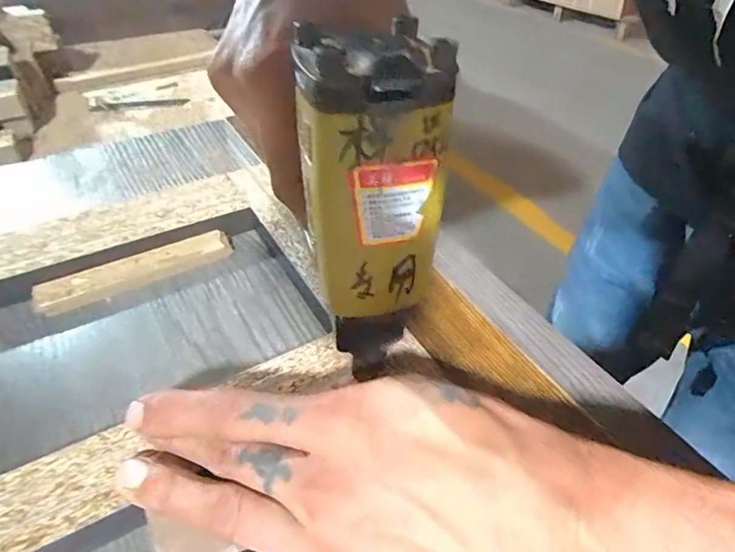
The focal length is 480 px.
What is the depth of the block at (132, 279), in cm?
30.0
